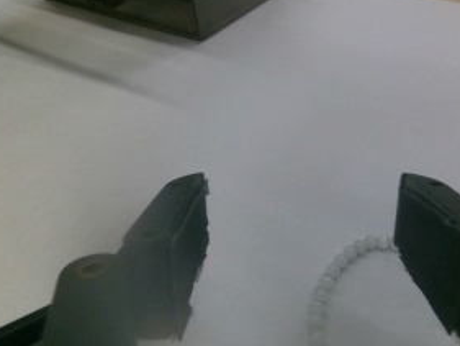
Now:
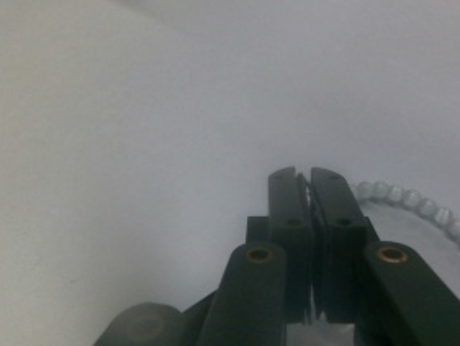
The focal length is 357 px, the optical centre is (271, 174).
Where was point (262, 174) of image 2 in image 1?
[240, 225]
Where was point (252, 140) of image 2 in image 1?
[231, 199]
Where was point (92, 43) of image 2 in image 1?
[98, 134]
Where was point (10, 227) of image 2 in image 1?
[32, 283]
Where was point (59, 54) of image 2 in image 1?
[71, 145]
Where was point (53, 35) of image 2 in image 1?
[65, 130]
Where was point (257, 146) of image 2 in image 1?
[235, 204]
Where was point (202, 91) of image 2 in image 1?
[189, 165]
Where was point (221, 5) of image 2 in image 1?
[202, 99]
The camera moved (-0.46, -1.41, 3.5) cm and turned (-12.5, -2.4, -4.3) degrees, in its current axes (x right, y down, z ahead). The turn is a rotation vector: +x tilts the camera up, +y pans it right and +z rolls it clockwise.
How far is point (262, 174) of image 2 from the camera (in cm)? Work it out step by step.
In image 1: (240, 225)
Lens distortion: small
With the camera's turn undone = (240, 225) rotated by (12.5, 2.4, 4.3) degrees = (254, 145)
Parallax in y = 145 - 174 = -29 px
Pixels from centre = 145 - 174 = -29 px
Depth = (focal length × move down - pixels from centre × move ahead) / parallax = (357 × (-1.41) - (-29) × 3.5) / (-29) = (-503.37 - (-101.5)) / (-29) = -401.87 / (-29) = 13.9 cm
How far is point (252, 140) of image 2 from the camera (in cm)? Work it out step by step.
In image 1: (231, 199)
Lens distortion: small
With the camera's turn undone = (231, 199) rotated by (12.5, 2.4, 4.3) degrees = (247, 118)
Parallax in y = 118 - 140 = -22 px
Pixels from centre = 118 - 174 = -56 px
Depth = (focal length × move down - pixels from centre × move ahead) / parallax = (357 × (-1.41) - (-56) × 3.5) / (-22) = (-503.37 - (-196)) / (-22) = -307.37 / (-22) = 14.0 cm
